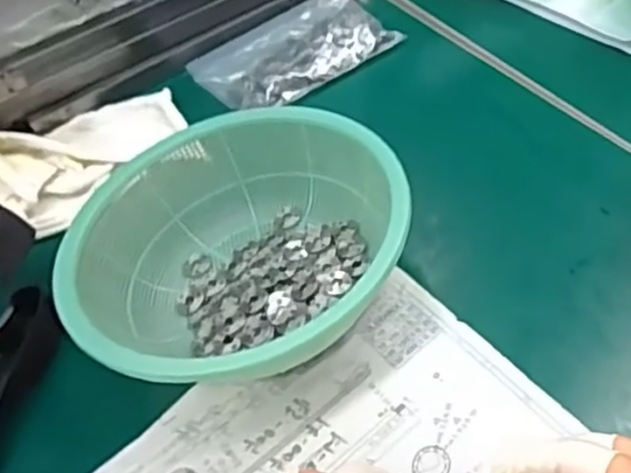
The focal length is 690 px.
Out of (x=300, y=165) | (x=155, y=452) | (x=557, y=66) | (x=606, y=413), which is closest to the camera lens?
(x=606, y=413)

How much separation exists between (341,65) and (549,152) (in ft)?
0.638

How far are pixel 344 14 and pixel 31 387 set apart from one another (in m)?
0.373

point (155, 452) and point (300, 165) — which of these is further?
point (300, 165)

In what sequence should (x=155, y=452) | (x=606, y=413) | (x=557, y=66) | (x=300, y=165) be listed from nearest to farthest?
(x=606, y=413), (x=155, y=452), (x=300, y=165), (x=557, y=66)

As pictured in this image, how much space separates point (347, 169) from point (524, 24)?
9.65 inches

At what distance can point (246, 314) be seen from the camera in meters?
0.426

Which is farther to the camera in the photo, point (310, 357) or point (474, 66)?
point (474, 66)

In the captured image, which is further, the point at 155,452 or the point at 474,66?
the point at 474,66

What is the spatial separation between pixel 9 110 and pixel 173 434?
32.3 cm

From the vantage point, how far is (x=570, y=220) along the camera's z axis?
1.394ft

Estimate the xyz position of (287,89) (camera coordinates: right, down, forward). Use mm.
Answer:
(-18, -117, 561)

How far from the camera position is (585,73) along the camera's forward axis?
514mm

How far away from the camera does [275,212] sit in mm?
482

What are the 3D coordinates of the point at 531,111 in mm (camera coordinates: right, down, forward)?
(162, -94, 495)

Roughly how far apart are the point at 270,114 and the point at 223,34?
0.711ft

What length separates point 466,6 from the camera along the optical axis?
0.611 m

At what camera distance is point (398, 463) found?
348 millimetres

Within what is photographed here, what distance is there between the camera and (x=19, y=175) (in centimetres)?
54.5

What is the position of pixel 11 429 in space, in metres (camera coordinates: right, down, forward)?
(-0.155, 0.102, 0.423)

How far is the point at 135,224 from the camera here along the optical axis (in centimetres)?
46.8

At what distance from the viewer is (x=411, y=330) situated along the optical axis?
0.396 meters

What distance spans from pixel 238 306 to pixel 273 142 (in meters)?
0.108
